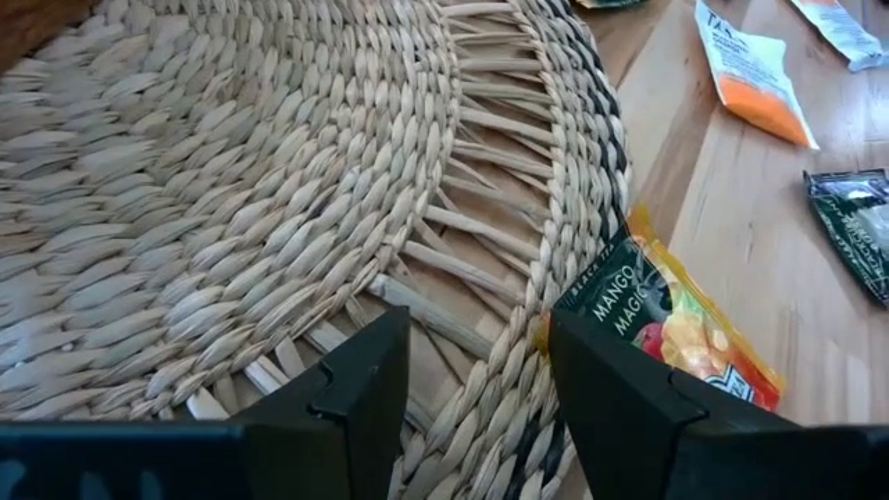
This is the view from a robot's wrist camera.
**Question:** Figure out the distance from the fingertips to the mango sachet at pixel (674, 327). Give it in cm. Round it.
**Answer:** 7 centimeters

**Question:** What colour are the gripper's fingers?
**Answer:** The gripper's fingers are black.

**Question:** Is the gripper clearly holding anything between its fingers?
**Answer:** No, its fingers are open

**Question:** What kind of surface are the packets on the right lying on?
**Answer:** A light wooden surface

